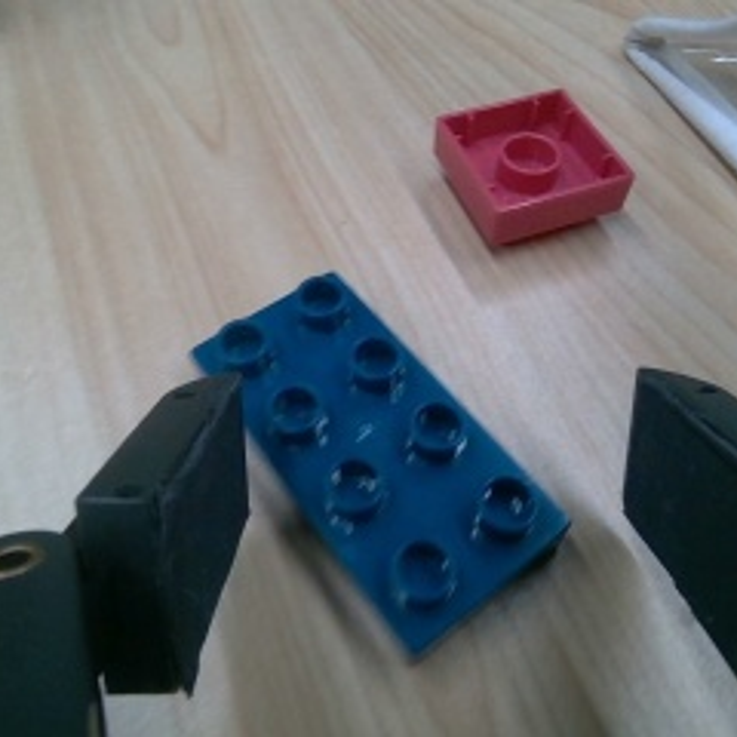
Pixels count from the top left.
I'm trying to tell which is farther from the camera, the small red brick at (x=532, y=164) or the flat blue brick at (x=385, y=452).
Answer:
small red brick
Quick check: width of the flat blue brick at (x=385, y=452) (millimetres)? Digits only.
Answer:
31
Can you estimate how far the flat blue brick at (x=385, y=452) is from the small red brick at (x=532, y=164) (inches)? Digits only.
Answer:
3.1
